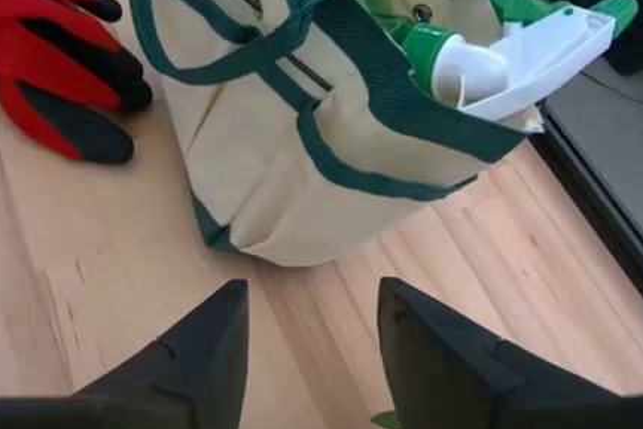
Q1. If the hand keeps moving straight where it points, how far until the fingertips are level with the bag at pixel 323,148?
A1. About 0.100 meters

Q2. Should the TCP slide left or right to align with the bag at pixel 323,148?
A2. Right

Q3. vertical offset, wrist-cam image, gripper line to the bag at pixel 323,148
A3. 0.012 meters up

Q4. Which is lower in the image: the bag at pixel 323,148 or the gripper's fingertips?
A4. The gripper's fingertips

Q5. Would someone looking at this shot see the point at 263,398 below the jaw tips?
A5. Yes

